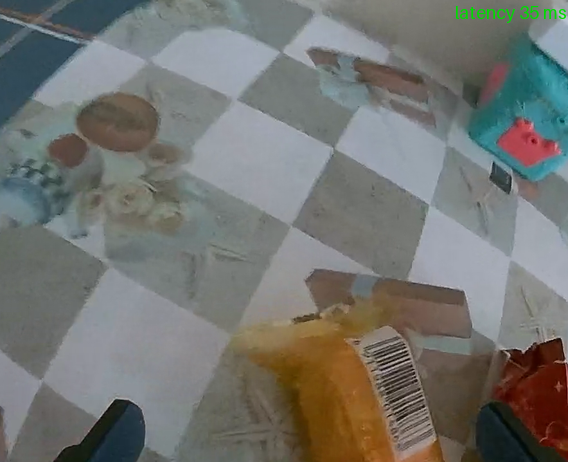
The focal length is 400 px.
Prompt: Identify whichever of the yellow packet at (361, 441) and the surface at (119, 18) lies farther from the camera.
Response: The surface at (119, 18).

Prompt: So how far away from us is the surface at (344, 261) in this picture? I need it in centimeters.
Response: 19.4 centimetres.

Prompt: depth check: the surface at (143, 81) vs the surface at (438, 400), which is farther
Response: The surface at (143, 81).

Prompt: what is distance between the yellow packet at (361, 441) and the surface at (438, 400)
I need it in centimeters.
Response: 7.6 centimetres.

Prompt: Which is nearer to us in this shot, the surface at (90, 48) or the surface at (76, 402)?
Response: The surface at (76, 402).

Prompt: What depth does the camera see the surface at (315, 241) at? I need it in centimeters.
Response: 19.6 centimetres.

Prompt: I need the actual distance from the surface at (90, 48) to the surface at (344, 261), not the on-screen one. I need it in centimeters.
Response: 21.7 centimetres.

